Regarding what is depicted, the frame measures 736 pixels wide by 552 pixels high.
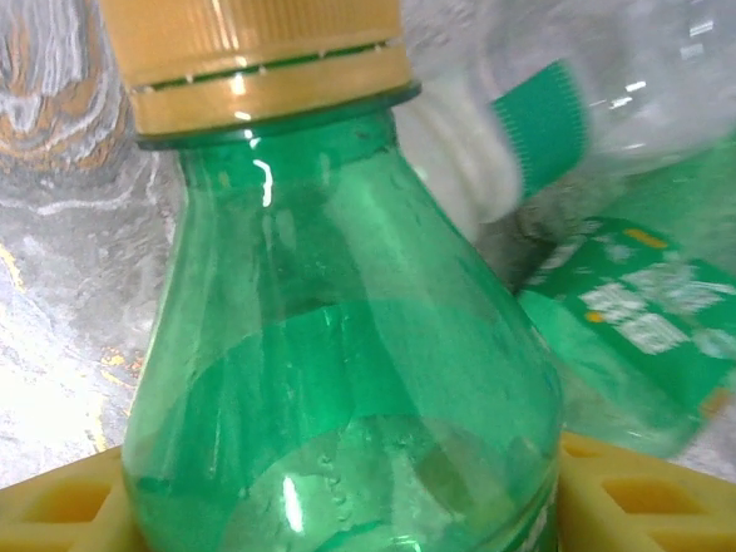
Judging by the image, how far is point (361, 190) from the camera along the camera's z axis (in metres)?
0.066

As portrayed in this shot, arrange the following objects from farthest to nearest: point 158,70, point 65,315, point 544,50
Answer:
point 65,315
point 544,50
point 158,70

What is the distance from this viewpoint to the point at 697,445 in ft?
0.785

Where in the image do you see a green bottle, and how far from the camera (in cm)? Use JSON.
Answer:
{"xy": [331, 343], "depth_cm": 6.0}

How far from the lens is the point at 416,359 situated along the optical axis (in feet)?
0.204

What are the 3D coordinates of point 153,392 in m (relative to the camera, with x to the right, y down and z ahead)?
(-0.029, 0.016, 0.066)

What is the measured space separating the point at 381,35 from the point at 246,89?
2.1cm

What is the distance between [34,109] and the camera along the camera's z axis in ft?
0.344

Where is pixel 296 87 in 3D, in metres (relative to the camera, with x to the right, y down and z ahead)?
(-0.009, -0.024, 0.061)

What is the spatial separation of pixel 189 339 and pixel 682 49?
0.109 m

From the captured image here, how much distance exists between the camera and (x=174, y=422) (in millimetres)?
62

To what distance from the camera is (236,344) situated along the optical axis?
0.201 feet

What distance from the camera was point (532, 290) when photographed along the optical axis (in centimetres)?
13.6

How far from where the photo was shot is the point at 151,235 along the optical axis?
4.78 inches

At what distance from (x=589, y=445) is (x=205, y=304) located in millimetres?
66

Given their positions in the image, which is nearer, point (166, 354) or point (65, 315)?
point (166, 354)

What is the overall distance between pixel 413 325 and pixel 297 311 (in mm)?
15

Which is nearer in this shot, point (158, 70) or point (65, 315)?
point (158, 70)
